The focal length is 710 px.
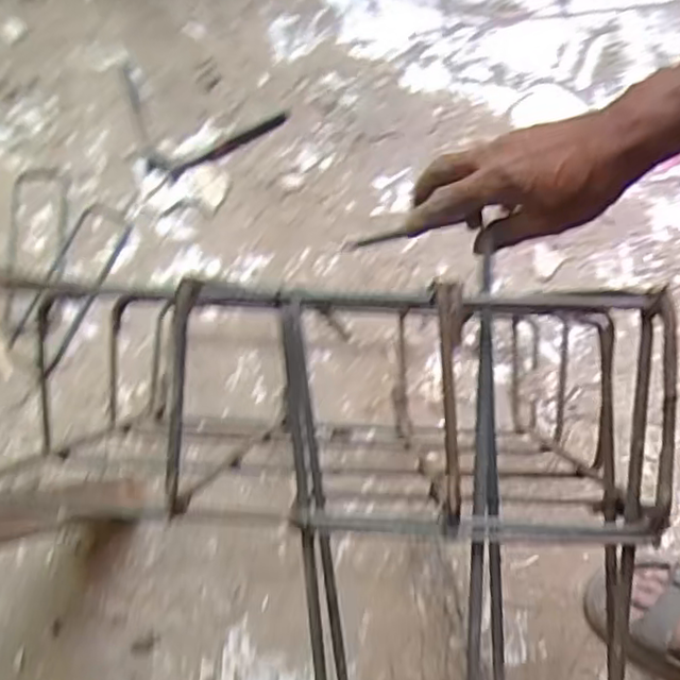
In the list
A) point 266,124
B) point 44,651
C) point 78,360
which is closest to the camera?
point 44,651

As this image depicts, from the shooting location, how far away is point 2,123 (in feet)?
3.49

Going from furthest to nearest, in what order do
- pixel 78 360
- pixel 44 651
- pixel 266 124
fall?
pixel 266 124 > pixel 78 360 > pixel 44 651

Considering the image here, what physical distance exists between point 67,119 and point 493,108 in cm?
63.8

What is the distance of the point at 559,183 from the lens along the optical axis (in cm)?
44.2

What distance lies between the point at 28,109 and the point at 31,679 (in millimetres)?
784

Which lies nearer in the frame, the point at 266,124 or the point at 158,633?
the point at 158,633

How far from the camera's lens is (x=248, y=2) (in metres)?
1.12

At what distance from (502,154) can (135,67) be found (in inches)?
31.46

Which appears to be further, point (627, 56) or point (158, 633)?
point (627, 56)

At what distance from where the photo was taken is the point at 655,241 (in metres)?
1.01

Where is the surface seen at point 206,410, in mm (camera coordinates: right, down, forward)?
(-173, 92, 928)

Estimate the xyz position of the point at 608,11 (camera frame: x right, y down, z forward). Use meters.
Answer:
(0.427, -0.523, 1.136)

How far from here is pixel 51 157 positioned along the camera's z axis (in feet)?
3.45

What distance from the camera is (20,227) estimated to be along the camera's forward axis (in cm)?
101.1

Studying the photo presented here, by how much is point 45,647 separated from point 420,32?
1.00 m

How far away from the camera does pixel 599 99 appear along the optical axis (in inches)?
43.42

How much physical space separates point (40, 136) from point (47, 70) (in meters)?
0.10

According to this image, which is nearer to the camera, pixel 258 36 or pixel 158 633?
pixel 158 633

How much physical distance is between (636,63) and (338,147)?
1.573ft

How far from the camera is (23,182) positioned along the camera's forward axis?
1.04m

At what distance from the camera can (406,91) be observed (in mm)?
1078

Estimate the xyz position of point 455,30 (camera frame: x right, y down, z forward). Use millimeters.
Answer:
(180, -485, 1117)
